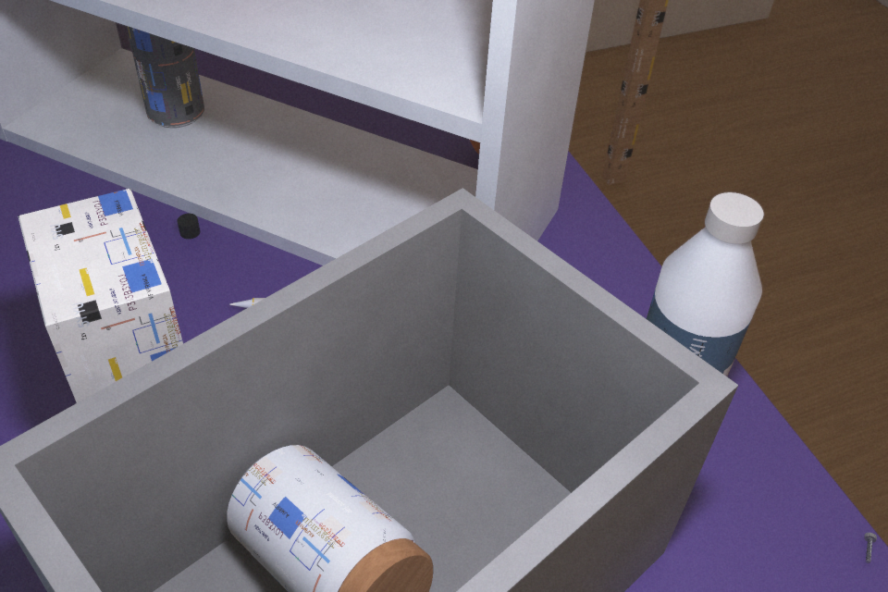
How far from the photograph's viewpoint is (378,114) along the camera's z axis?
0.890 m

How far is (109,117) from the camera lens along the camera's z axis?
84.2 centimetres

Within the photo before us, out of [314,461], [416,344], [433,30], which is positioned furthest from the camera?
[433,30]

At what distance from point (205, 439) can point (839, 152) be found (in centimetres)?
212.3

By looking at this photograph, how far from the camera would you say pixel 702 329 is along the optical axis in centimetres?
54.7

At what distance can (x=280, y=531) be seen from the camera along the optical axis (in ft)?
1.613

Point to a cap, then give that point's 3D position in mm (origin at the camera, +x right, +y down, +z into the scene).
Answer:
(189, 226), at (-210, -57, 743)

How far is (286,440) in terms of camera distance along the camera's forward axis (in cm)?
54.4

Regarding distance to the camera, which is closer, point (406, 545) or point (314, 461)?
point (406, 545)

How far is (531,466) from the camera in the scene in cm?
60.8

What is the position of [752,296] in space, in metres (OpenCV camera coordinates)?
(0.184, 0.000, 0.540)

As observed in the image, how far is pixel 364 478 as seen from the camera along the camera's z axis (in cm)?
59.6

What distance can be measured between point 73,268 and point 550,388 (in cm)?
28.5

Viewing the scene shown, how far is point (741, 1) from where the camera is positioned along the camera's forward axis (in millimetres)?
2608

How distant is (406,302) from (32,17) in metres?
0.503

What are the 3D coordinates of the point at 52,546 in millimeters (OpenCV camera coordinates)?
(-162, 103, 373)

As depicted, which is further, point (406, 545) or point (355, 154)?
point (355, 154)

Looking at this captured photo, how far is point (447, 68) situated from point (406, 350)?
0.633ft
